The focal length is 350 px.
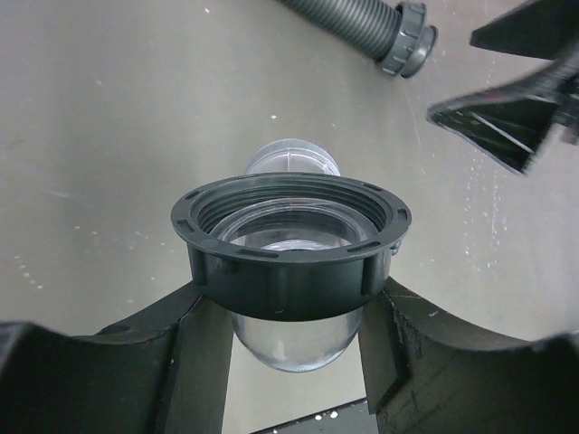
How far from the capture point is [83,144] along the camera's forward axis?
26.6cm

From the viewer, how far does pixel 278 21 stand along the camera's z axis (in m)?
0.33

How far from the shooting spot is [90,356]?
4.5 centimetres

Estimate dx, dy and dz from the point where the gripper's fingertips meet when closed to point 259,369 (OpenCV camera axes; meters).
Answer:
(-0.032, 0.118, 0.169)

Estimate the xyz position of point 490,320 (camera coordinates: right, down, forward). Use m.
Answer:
(0.246, 0.129, 0.438)

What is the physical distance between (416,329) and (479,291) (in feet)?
1.36

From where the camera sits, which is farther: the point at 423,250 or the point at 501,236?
the point at 501,236

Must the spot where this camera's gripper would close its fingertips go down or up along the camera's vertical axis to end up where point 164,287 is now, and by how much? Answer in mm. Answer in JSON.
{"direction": "down", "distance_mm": 38}

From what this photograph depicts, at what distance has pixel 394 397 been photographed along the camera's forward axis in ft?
0.29

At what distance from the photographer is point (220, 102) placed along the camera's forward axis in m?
0.31

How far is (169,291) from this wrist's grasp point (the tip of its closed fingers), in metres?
0.18

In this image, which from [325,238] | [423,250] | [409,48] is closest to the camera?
[325,238]

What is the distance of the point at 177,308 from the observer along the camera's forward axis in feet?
0.29

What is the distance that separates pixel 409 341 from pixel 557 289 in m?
0.55

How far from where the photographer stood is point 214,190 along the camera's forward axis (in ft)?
0.42

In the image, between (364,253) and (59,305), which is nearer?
(364,253)

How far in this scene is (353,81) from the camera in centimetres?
36.4

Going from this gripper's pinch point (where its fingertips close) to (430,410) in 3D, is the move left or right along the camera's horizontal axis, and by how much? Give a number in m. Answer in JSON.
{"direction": "right", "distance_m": 0.026}

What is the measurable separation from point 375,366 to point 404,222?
46 mm

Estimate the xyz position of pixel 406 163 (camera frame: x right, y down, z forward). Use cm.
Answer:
(12.4, -6.0, 39.0)

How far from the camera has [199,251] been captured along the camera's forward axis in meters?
0.09

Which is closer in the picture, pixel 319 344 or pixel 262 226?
pixel 319 344

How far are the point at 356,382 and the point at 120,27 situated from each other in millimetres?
387

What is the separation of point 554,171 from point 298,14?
0.42m

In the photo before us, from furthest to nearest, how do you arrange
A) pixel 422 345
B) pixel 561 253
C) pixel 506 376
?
pixel 561 253, pixel 422 345, pixel 506 376

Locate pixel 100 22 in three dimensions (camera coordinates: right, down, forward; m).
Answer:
(-0.151, -0.153, 0.273)

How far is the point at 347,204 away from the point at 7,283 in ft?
0.83
